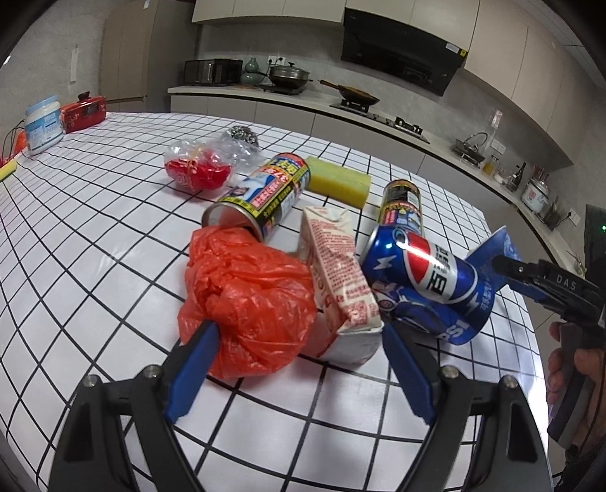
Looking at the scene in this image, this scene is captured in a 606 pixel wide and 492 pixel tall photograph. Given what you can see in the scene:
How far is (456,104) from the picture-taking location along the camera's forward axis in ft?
4.698

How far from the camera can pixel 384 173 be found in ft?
1.388

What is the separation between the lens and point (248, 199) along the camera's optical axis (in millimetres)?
167

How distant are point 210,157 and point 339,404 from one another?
0.823ft

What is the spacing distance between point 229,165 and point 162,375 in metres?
0.222

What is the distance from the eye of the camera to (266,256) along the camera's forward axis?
5.16 inches

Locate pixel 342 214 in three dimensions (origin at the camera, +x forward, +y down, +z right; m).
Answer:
(0.175, -0.024, 0.029)

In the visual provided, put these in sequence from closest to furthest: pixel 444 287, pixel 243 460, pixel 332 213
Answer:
1. pixel 243 460
2. pixel 444 287
3. pixel 332 213

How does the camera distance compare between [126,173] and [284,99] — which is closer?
[126,173]

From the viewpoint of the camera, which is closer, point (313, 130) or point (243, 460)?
point (243, 460)

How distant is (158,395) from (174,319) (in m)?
0.090

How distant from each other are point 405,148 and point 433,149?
0.202m

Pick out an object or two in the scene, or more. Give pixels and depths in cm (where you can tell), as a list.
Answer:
- white jar [44, 125]
- steel scourer [243, 137]
- orange plastic bag [251, 301]: 10.7 cm
- red-and-white carton [340, 274]: 12.8 cm
- white checked table [92, 235]
- flattened blue Pepsi wrapper [453, 328]: 13.5 cm

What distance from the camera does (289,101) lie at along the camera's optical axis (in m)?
1.413

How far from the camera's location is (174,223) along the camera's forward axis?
0.204m

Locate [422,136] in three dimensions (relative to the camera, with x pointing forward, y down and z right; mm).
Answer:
(1435, -804, 862)

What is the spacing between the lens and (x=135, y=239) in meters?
0.178

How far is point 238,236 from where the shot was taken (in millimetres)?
144
